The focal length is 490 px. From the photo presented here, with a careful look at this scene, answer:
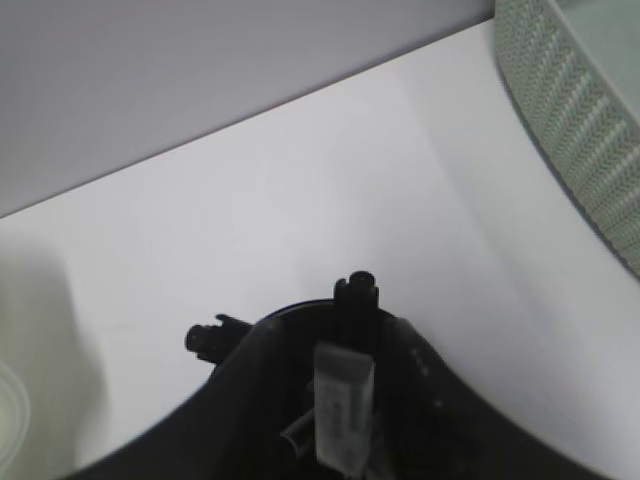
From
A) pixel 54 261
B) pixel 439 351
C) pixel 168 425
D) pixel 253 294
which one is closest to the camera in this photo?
pixel 168 425

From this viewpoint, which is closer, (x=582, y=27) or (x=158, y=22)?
(x=158, y=22)

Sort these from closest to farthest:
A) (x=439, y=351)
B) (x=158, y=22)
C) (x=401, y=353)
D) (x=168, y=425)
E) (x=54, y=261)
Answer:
(x=168, y=425) < (x=401, y=353) < (x=158, y=22) < (x=439, y=351) < (x=54, y=261)

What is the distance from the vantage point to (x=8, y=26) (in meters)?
0.19

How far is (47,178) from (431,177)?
0.22 m

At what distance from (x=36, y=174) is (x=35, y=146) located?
0.03 m

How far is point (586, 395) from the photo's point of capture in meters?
0.23

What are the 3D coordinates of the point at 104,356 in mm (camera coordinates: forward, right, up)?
(263, -115, -71)

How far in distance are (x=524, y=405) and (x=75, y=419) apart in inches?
8.75

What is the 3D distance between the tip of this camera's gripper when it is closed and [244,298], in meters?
0.15

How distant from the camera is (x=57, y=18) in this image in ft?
0.65

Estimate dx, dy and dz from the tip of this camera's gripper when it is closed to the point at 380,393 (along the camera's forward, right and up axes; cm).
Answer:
(-0.3, 1.2, -0.9)

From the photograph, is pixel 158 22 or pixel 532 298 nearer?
pixel 158 22

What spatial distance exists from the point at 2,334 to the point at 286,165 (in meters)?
0.18

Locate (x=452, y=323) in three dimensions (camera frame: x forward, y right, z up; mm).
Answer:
(247, 66, -51)

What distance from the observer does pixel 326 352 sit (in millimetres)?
120

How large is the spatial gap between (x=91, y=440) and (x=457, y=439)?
0.24m

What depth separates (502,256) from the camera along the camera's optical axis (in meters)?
0.26

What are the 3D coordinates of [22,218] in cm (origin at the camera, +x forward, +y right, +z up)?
(29.7, -17.9, 0.2)

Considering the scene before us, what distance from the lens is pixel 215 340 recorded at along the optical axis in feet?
0.44

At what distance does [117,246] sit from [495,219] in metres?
0.21

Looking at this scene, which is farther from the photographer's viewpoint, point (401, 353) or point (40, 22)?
point (40, 22)

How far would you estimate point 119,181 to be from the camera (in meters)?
0.30

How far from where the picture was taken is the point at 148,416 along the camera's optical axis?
0.25 m

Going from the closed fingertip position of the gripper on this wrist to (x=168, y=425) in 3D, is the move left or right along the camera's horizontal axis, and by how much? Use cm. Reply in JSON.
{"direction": "left", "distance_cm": 2.5}

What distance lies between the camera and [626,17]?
0.29 m

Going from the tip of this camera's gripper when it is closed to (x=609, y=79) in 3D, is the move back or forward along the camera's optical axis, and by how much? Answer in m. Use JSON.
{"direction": "forward", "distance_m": 0.058}
